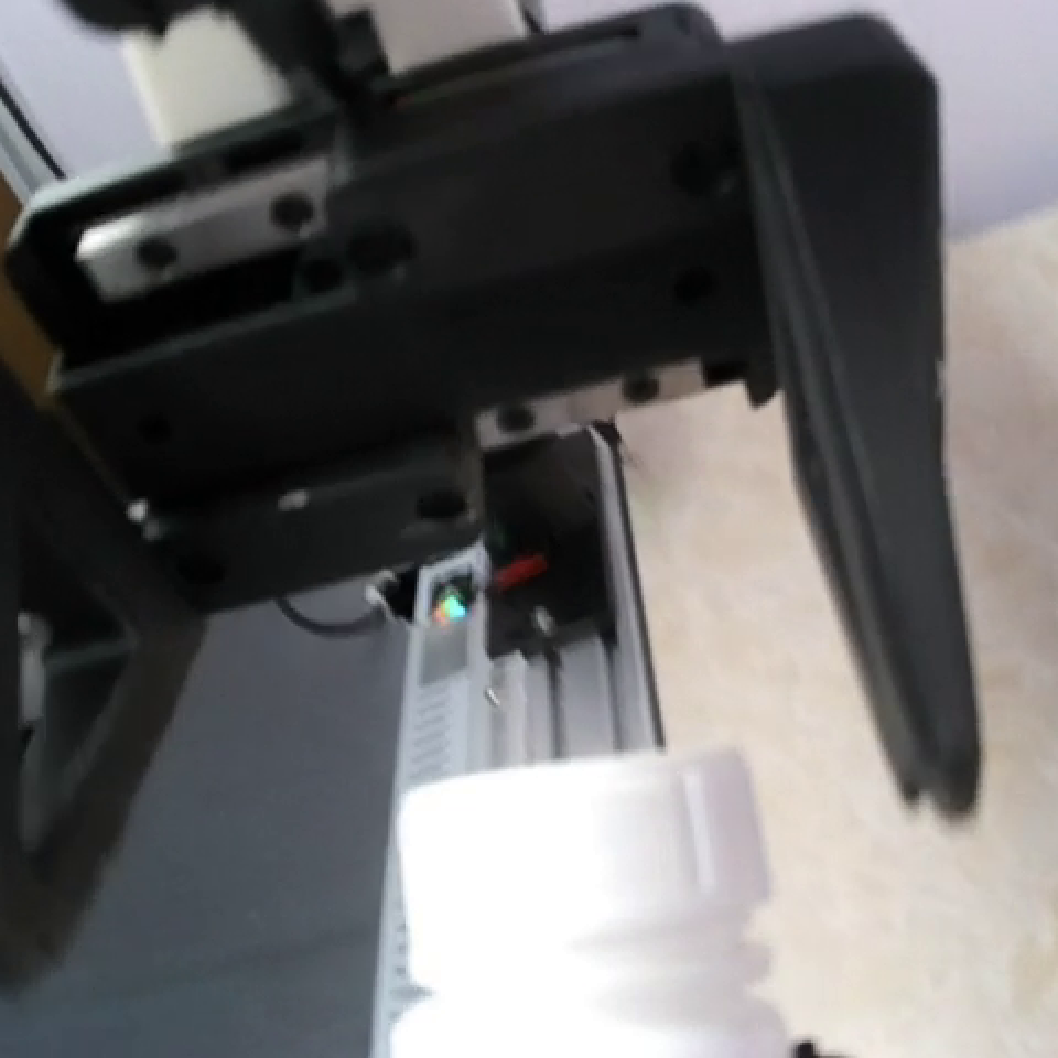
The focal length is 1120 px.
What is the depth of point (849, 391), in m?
0.10
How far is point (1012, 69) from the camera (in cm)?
71.2
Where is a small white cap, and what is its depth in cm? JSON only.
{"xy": [525, 860], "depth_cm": 7.6}
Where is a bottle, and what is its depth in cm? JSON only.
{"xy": [585, 893], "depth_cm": 7.6}
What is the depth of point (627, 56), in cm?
13.0
